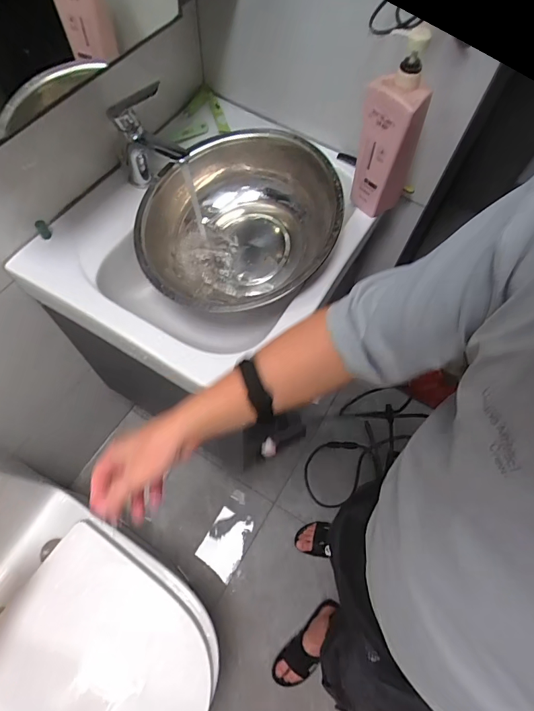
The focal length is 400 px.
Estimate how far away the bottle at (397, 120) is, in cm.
68.3
